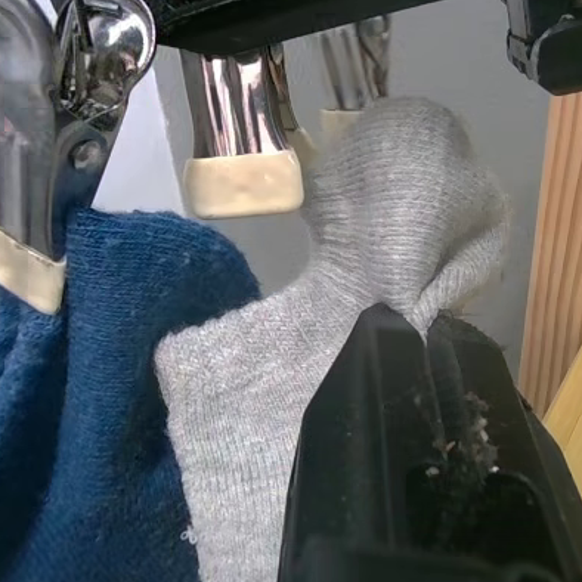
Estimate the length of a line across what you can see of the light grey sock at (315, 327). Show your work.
Real size: about 8.2 cm
Endpoints: (192, 521), (452, 114)
Apparent size = sqrt((452 - 192)^2 + (521 - 114)^2) = 483 px
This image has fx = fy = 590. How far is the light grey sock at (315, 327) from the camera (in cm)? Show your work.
Distance from the camera = focal length * real size / apparent size = 590 * 8.2 / 483 = 10.0 cm
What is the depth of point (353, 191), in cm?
10.2
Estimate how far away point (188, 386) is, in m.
0.10
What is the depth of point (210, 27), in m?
0.09
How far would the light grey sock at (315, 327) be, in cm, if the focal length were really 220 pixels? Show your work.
Distance from the camera = focal length * real size / apparent size = 220 * 8.2 / 483 = 3.7 cm
